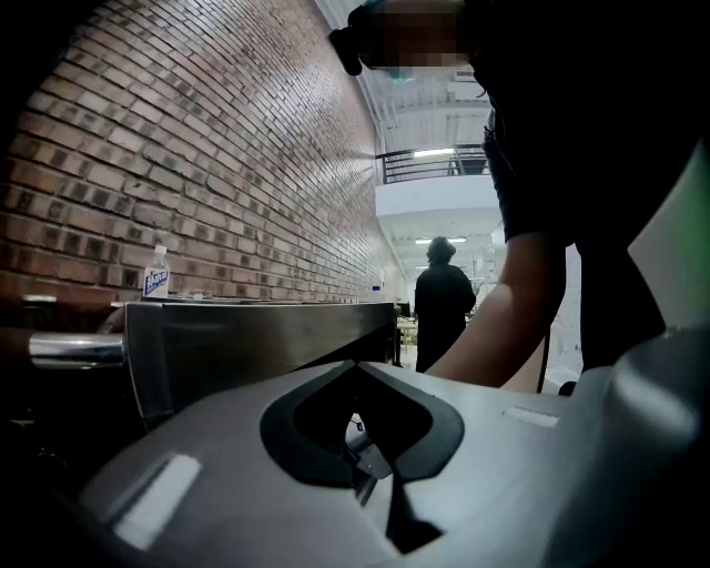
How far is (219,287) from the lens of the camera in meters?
0.489

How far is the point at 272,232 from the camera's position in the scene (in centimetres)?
72.4

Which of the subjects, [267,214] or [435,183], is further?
[435,183]

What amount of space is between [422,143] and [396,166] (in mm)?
1821

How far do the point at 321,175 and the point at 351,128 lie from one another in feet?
4.468

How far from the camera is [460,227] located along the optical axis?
288.6cm

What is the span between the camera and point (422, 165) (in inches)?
108.06

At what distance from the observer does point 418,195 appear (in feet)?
8.056

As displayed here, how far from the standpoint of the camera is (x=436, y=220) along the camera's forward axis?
2.703 m

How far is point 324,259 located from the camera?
117.0 cm

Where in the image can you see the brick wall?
(200, 166)

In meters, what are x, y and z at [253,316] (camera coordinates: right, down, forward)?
(-0.093, 0.032, 0.139)

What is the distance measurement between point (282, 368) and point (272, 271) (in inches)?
25.85

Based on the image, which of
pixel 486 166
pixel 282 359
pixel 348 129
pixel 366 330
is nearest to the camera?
pixel 282 359

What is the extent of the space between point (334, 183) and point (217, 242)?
1137 mm

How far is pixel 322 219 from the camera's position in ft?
3.764

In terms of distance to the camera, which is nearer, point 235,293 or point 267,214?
point 235,293

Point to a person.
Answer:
(444, 294)

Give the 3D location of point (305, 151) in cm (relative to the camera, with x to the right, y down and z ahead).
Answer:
(-32.7, -87.4, 92.7)
